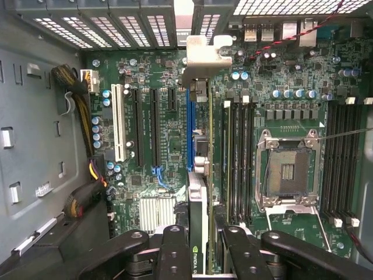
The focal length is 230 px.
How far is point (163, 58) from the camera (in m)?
0.26
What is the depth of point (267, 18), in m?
0.22
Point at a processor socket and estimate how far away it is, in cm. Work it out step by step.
Position in the image: (288, 172)
Edge pixels: (287, 137), (287, 204)
Size in the image = 204 - 137 = 67 px
Actual size ≈ 8.1 cm
Depth = focal length · actual size / size in the image = 230 · 8.1 / 67 = 27.8 cm
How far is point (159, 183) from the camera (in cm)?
25.8
